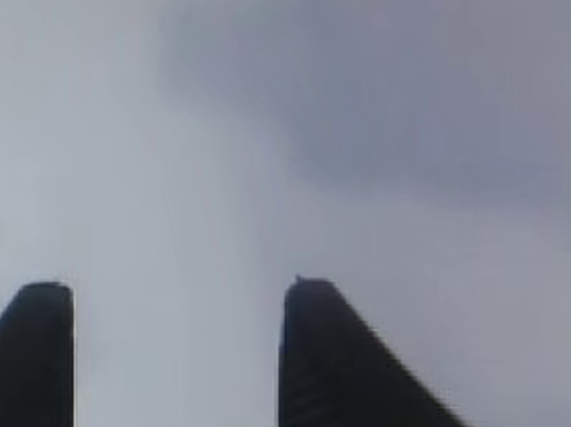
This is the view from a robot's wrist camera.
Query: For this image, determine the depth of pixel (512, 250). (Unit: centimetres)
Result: Its depth is about 25 cm.
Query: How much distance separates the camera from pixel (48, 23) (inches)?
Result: I'd estimate 10 in.
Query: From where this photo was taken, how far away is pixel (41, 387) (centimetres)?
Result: The depth is 9 cm.
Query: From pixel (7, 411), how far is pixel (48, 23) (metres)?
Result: Roughly 0.18 m.
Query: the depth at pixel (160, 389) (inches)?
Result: About 10 in from the camera.
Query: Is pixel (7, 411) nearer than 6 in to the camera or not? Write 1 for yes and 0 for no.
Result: 1
